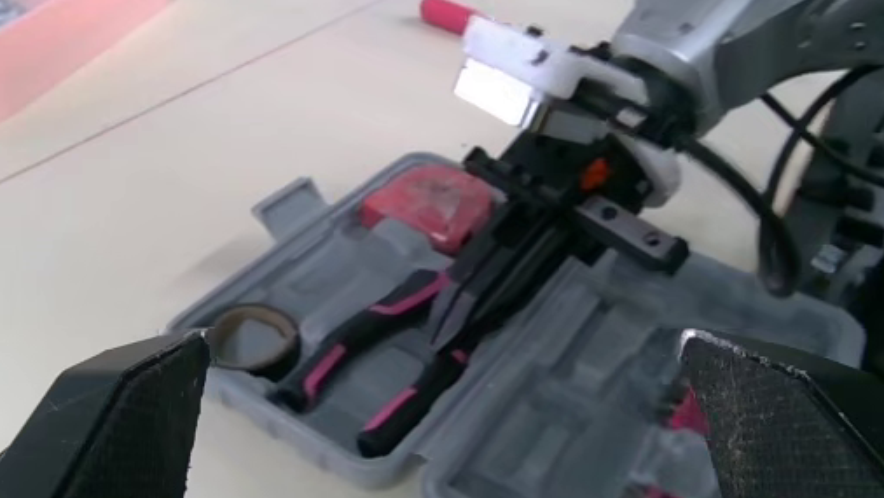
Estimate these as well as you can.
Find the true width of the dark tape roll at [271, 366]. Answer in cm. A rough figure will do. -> roughly 4 cm
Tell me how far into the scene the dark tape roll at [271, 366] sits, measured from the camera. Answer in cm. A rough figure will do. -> roughly 29 cm
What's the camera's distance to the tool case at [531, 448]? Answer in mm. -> roughly 270 mm
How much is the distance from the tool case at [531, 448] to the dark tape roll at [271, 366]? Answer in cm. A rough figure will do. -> roughly 11 cm
